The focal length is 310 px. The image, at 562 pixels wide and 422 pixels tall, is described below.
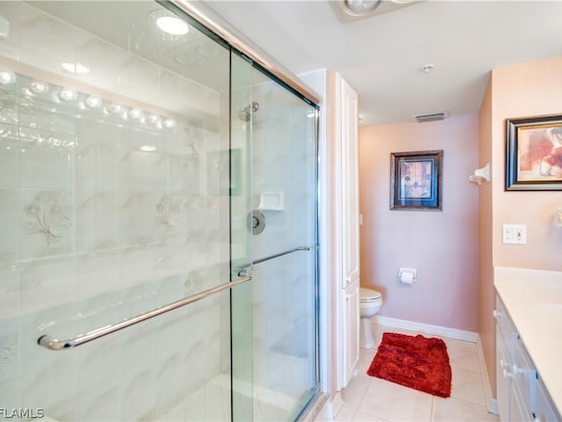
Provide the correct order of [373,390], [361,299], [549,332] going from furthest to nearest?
[361,299] → [373,390] → [549,332]

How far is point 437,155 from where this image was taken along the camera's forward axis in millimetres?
3004

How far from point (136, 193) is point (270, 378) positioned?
1.37 m

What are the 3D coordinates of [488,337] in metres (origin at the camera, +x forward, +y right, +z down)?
(2.20, 1.48, 0.90)

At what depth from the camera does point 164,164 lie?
1.83m

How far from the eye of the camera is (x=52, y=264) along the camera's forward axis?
4.62ft

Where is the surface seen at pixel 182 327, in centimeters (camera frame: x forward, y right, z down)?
(197, -62, 73)

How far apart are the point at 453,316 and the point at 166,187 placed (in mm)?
2840

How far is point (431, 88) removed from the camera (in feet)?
7.29

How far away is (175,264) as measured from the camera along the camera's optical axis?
1902 millimetres

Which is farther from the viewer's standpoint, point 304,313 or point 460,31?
point 304,313

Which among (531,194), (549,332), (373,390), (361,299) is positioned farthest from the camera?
(361,299)

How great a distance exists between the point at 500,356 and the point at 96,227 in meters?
2.21

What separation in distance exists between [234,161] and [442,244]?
7.45 feet

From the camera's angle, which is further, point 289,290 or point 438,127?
point 438,127

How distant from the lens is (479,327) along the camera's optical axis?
279 cm

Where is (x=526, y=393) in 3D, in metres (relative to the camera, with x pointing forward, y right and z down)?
(1.05, 0.84, 0.63)

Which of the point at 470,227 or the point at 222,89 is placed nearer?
the point at 222,89

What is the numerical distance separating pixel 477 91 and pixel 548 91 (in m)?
0.56

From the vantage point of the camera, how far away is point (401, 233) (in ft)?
10.5

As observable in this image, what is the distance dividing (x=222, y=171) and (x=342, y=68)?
0.97 m

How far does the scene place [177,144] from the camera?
1.91 m

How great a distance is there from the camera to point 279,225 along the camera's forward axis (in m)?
2.03
